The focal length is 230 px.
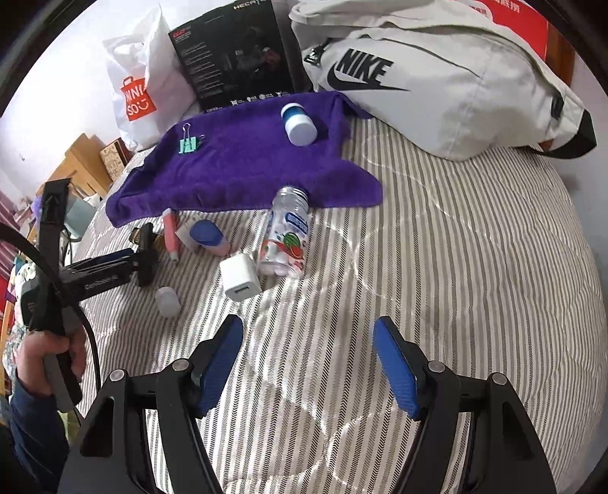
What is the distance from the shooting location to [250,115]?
1.088 ft

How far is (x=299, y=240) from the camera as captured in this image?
182 millimetres

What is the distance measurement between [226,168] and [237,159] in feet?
0.066

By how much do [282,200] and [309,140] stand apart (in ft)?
0.403

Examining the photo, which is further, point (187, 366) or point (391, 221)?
point (391, 221)

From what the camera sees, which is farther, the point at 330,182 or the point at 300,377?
the point at 330,182

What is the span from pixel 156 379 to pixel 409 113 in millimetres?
307

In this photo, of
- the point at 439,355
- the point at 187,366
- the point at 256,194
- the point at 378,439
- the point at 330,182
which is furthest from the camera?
the point at 256,194

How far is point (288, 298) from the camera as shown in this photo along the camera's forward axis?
0.185 metres

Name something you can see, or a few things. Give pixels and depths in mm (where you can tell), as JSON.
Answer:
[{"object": "clear candy bottle", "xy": [285, 236]}, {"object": "small translucent cap", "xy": [167, 300], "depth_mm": 185}, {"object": "white charger cube", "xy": [239, 279], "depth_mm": 174}, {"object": "grey Nike bag", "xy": [436, 87], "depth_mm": 162}]

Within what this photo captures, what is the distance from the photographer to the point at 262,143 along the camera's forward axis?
29.6 cm

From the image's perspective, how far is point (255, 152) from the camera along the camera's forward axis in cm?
28.9

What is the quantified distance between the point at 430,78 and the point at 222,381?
11.43 inches

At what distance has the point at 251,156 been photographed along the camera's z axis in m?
0.284

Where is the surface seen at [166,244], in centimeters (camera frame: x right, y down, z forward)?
(-16.3, -1.6, 23.1)

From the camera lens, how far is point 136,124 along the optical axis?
341mm

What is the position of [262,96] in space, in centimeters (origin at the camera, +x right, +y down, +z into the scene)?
(-9.1, -31.2, 36.6)

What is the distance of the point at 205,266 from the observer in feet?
0.712
